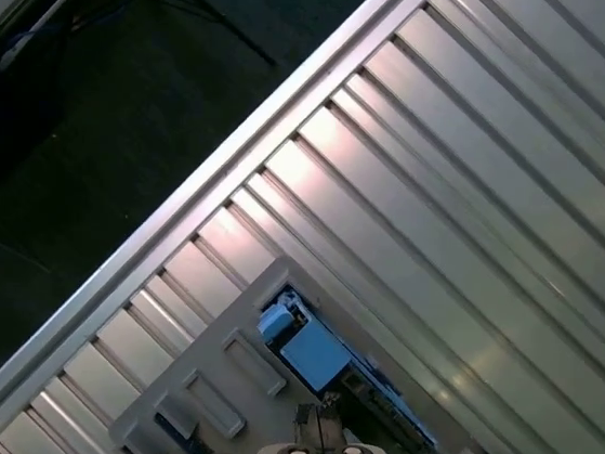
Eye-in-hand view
The camera's distance to the point at <175, 422> comes out to 31.4 centimeters.
Straight-line distance, the point at <245, 113> to the disk near <318, 358>: 106.9 centimeters.
Of the disk near <318, 358> and the point at <247, 451>, the one in front from the camera's view is the disk near <318, 358>.
In this image, the point at <67, 101> is behind the point at <520, 82> by roughly 80.8 centimeters.
